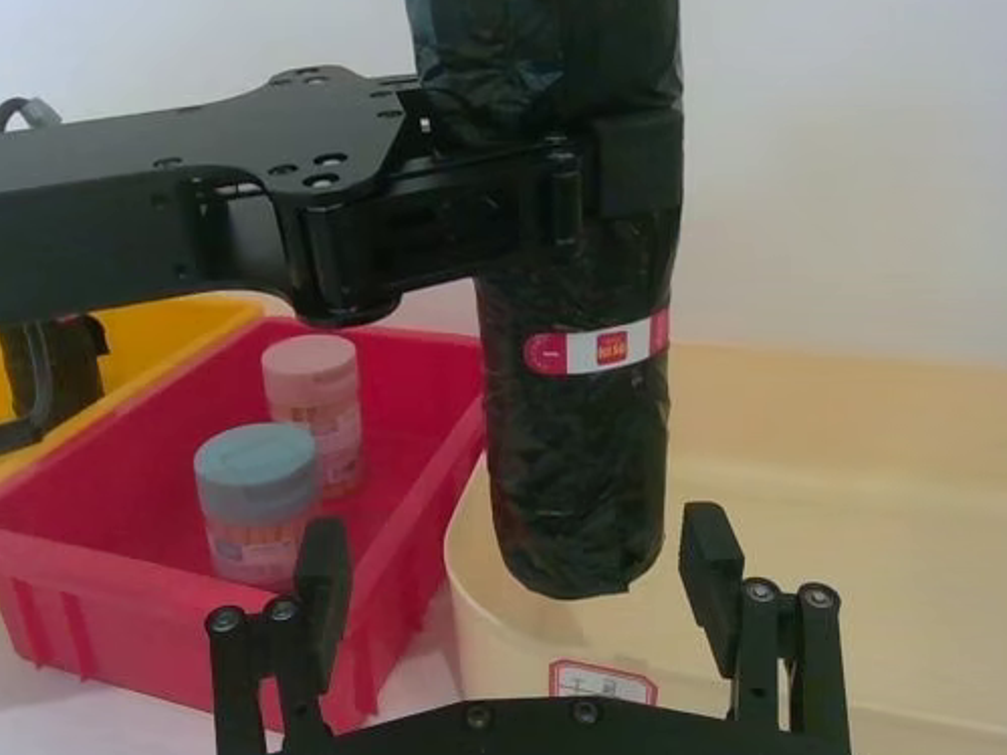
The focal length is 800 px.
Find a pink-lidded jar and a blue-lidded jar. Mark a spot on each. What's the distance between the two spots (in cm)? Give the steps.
Pink-lidded jar: pixel (315, 408), depth ~ 40.5 cm
Blue-lidded jar: pixel (255, 497), depth ~ 30.7 cm
Offset in the image plane ~ 2.9 cm
Depth offset = 40.5 - 30.7 = 9.8 cm
Total distance = sqrt(offset in the image plane**2 + depth offset**2) = sqrt(2.9**2 + 9.8**2) = 10.2 cm
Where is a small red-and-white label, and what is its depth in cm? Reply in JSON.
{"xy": [602, 348], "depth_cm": 16.8}
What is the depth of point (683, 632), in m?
0.349
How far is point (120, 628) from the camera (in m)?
0.297
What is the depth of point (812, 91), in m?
0.406
